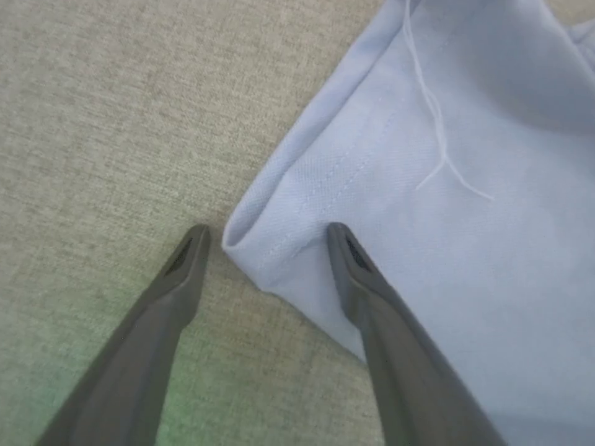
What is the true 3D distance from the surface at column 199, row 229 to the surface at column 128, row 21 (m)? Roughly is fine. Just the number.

0.08

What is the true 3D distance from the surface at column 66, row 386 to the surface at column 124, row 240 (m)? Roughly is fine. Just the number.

0.05

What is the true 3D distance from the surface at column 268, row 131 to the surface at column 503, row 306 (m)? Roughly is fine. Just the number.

0.10

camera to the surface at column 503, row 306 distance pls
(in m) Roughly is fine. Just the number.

0.12

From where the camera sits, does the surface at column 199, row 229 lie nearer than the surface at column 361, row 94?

Yes

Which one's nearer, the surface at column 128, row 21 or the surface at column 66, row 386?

surface at column 66, row 386

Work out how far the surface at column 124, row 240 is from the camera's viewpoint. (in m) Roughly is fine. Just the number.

0.09

